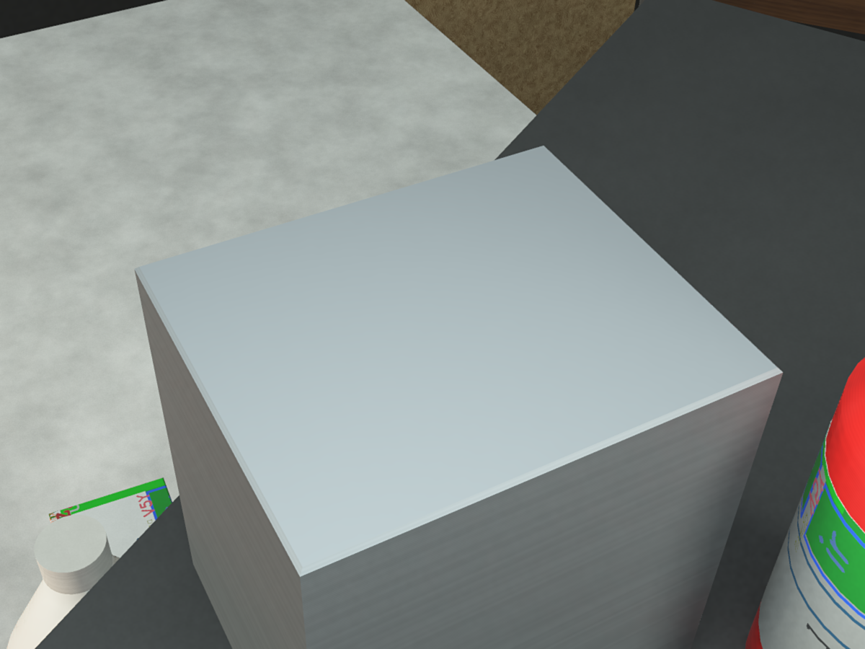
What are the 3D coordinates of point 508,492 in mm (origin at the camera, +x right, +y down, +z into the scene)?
(12, 25, 173)

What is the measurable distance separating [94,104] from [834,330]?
1119 millimetres

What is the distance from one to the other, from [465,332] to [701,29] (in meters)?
0.313

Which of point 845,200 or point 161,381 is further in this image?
point 845,200

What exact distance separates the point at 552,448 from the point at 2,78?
1.309 metres

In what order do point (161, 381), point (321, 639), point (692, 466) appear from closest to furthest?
point (321, 639) → point (692, 466) → point (161, 381)

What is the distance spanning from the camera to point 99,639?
25.5cm

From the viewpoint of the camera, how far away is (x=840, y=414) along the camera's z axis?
201 millimetres

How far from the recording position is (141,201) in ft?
3.848

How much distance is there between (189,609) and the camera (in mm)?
262

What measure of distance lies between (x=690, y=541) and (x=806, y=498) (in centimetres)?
2.4

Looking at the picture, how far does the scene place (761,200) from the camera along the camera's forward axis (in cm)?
38.2

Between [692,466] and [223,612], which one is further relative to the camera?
[223,612]

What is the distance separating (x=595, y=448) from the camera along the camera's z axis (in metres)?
0.178

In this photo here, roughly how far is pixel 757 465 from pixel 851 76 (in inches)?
8.27

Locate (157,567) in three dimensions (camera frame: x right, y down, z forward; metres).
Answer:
(-0.065, 0.057, 0.270)

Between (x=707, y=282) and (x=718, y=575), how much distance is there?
0.108 metres

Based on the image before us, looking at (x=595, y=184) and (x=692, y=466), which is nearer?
(x=692, y=466)

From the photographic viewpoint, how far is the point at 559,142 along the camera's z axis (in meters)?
0.404

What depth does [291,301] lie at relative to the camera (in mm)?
201

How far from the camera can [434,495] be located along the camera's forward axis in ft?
0.559

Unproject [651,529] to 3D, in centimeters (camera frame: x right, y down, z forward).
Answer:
(3.9, 3.7, 20.5)

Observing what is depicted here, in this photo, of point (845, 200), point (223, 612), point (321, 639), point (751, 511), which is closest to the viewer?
point (321, 639)
